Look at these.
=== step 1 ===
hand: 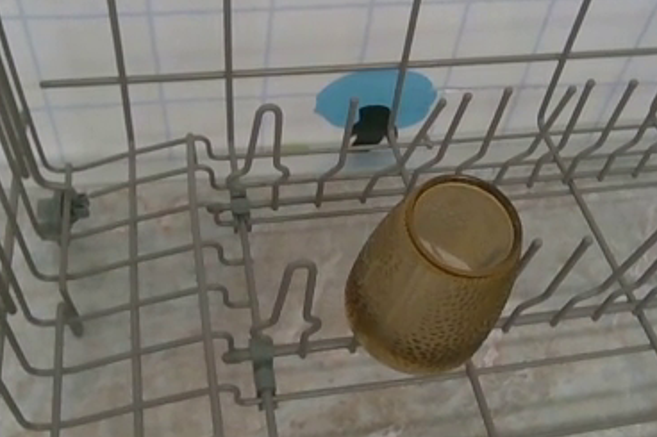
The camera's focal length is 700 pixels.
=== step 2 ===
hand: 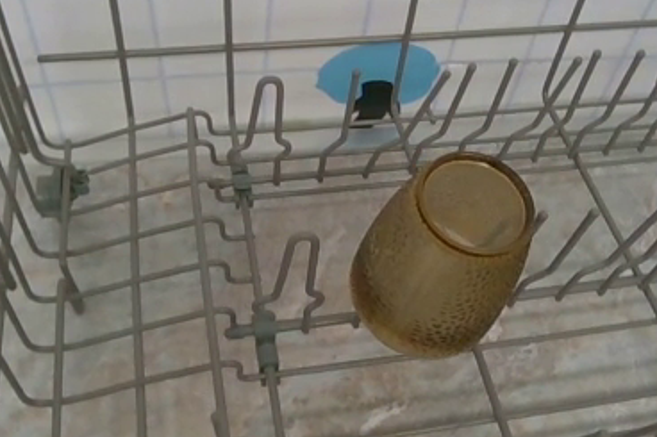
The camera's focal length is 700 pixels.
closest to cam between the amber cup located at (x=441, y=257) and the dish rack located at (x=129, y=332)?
the amber cup
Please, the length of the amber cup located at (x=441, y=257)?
9.4 cm
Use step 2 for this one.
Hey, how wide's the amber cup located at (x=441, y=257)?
6.4 cm
